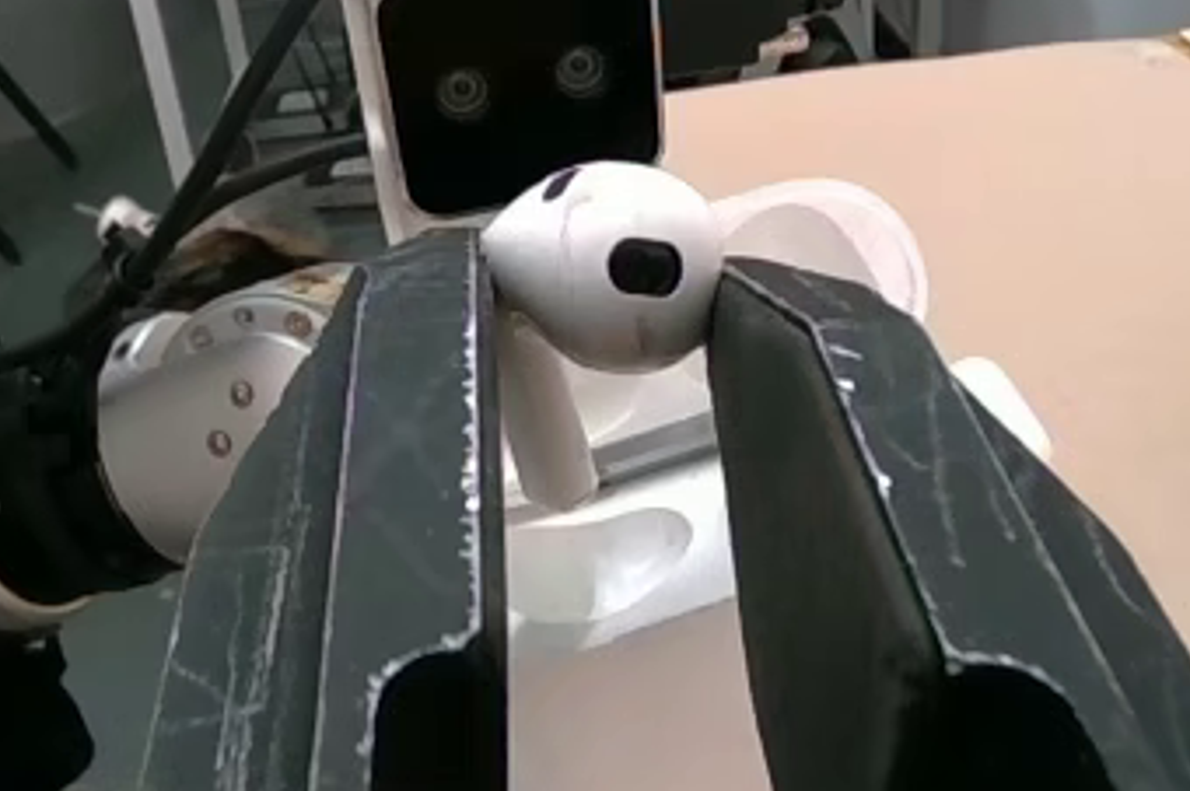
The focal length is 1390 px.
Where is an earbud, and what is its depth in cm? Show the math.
Position in the image: (607, 253)
Edge pixels: (602, 166), (602, 369)
Apparent size = 369 - 166 = 203 px
Actual size: about 1.5 cm
Distance from the camera = focal length * actual size / apparent size = 1390 * 1.5 / 203 = 10.3 cm
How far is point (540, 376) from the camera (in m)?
0.113
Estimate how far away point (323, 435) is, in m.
0.070
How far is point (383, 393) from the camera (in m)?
0.073
